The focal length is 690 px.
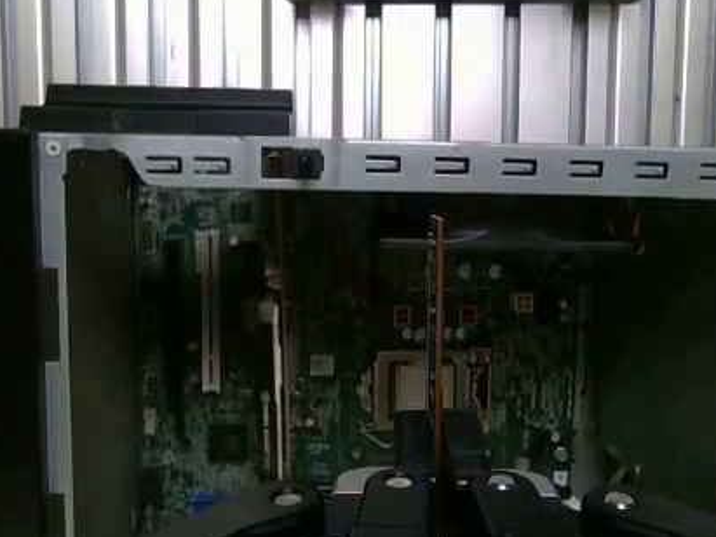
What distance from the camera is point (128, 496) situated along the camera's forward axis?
35.4cm

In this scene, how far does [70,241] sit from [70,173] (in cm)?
2.3

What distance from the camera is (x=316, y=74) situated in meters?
0.380

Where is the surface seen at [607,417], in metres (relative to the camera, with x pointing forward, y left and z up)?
(0.372, -0.136, -0.081)

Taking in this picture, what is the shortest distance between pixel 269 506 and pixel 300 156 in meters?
0.128

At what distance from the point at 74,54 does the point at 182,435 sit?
0.218m

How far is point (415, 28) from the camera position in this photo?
14.87 inches

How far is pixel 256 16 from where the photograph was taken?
14.79 inches

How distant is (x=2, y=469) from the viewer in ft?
0.761

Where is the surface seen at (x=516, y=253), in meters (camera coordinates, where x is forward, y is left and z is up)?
(0.380, -0.088, 0.008)

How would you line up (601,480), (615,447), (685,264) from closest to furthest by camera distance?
(685,264), (615,447), (601,480)

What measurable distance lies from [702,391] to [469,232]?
12.0 centimetres

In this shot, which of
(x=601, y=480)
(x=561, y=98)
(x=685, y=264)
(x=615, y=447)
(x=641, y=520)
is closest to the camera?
(x=641, y=520)

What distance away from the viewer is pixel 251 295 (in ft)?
1.237

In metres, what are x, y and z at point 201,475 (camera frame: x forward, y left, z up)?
(0.395, 0.088, -0.116)

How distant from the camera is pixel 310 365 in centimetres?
38.9

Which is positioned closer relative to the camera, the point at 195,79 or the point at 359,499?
the point at 359,499

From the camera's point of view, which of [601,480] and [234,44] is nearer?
[234,44]

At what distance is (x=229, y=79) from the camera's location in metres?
0.379

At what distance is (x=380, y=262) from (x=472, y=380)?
8.5cm

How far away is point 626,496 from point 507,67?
1.008 feet

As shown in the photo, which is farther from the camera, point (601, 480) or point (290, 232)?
point (601, 480)

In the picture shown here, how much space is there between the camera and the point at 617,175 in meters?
0.221
